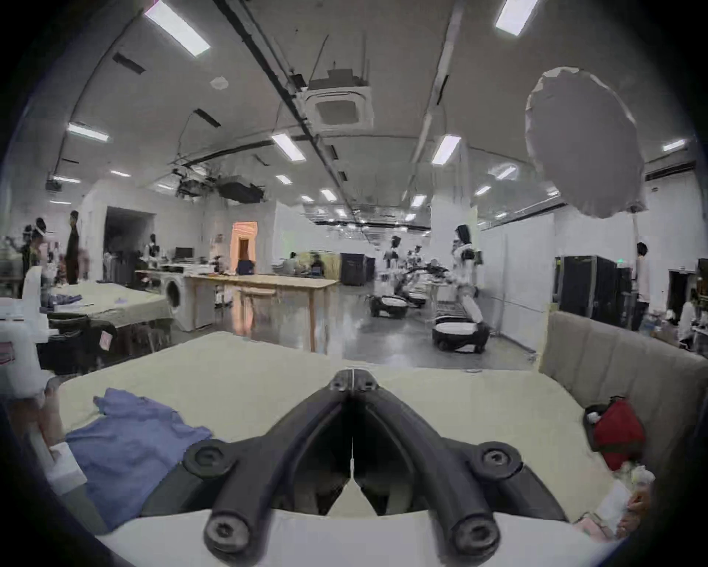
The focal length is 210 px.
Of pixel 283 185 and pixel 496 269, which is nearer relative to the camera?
pixel 496 269

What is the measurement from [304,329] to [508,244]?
10.923 ft

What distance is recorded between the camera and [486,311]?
314.8 centimetres

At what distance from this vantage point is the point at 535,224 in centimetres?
198.1

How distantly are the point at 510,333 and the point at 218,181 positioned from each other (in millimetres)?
8185

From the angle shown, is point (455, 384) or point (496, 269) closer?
point (455, 384)

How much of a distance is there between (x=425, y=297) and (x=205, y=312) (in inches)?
168.82

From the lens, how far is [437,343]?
2.350 m

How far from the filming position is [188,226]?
5.717 m

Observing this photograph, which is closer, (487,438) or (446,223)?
(487,438)

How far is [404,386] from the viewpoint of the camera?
78.9 centimetres

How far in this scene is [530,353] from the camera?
193.8cm

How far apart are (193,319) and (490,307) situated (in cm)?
438.0

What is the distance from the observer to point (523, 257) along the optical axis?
2264 millimetres

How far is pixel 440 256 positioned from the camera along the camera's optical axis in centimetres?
541.0

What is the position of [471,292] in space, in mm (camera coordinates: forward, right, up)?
(2255, 1398, -98)

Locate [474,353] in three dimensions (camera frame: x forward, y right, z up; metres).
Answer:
(2.140, 1.429, -0.829)
